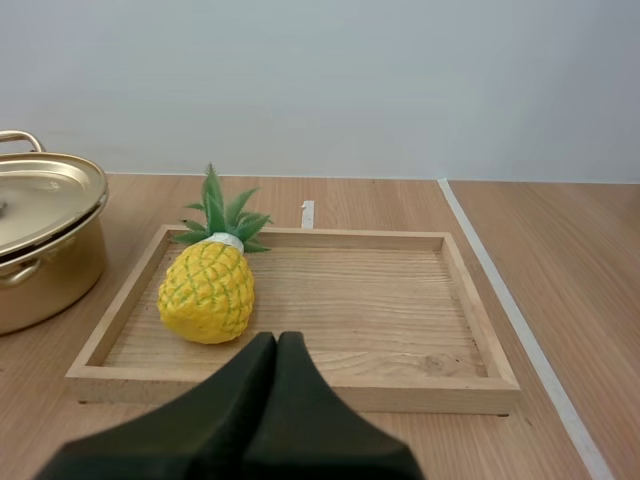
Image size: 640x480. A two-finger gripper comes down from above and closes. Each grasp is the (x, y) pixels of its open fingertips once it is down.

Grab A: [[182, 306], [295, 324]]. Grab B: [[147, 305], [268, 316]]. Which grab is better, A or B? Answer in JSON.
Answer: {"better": "B", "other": "finger_hits_object"}

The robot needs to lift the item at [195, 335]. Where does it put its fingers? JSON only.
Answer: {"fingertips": [[143, 314], [270, 285]]}

